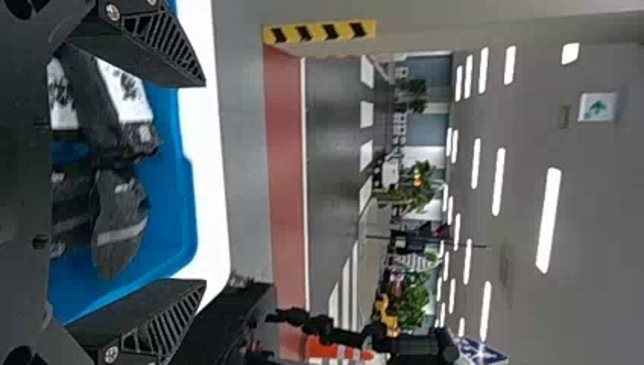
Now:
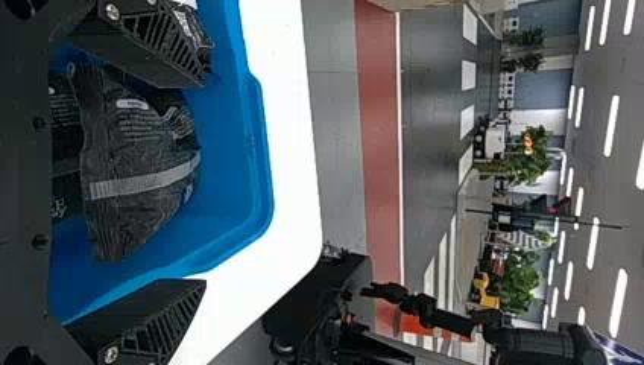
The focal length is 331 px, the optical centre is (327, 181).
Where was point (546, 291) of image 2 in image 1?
[435, 307]
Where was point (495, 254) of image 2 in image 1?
[393, 276]
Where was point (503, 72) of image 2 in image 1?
[396, 112]
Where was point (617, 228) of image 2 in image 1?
[483, 248]
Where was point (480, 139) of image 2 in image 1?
[378, 171]
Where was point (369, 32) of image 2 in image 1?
[277, 73]
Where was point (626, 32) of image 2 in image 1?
[481, 91]
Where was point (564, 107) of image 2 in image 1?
[443, 145]
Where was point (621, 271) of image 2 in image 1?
[487, 283]
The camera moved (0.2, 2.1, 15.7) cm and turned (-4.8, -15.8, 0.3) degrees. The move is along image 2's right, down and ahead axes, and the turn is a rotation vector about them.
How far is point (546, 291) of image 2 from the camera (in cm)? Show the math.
In image 1: (435, 307)
Lens distortion: small
Without the rotation = (435, 307) rotated by (4.8, 15.8, -0.3) degrees = (544, 290)
Parallax in x = 544 - 546 = -2 px, too small to triangulate
Depth by eye ≈ 1097.4 cm
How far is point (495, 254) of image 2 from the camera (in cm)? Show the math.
In image 1: (393, 276)
Lens distortion: small
Without the rotation = (393, 276) rotated by (4.8, 15.8, -0.3) degrees = (494, 254)
Parallax in x = 494 - 495 = -1 px, too small to triangulate
Depth by eye ≈ 1095.8 cm
